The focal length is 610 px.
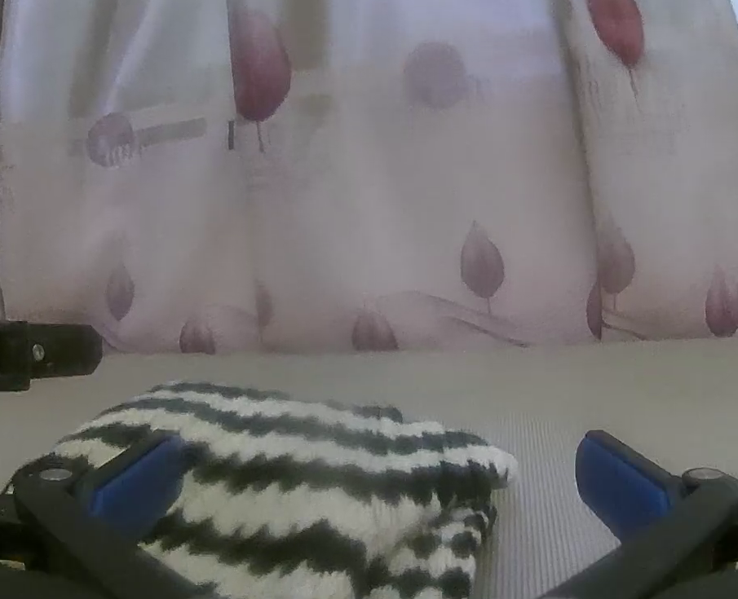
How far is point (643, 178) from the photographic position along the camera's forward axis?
2.016 ft

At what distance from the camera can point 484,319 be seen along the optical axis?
2.394 ft

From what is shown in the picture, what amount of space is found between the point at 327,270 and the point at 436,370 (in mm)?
194

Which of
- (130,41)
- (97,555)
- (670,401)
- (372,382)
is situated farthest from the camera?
(130,41)

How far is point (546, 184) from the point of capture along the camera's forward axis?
2.228 ft

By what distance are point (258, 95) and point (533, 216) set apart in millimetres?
352

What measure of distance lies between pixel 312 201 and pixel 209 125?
0.197 m

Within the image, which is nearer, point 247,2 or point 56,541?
point 56,541

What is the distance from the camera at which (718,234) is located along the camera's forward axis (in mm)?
625

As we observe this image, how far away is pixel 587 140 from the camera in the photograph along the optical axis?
0.629 metres

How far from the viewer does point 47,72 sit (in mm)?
764

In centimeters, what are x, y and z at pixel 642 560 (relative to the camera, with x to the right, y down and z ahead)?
(3.4, 3.2, 6.4)

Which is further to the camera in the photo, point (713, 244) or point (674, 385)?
point (713, 244)

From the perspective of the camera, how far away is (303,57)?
0.674 metres

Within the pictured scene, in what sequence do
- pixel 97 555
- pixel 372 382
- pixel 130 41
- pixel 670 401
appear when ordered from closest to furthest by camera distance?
pixel 97 555
pixel 670 401
pixel 372 382
pixel 130 41

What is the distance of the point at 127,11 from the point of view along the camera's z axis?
77.0 cm

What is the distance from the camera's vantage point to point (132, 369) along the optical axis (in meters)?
0.762

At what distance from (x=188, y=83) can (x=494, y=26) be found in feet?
1.350

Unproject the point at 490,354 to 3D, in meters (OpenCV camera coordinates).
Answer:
(0.140, 0.063, 0.692)

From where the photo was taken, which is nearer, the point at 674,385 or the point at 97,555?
the point at 97,555

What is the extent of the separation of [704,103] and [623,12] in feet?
0.459

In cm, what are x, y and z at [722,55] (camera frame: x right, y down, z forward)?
(41.2, -28.8, 58.3)

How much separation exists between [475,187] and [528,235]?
8.5cm
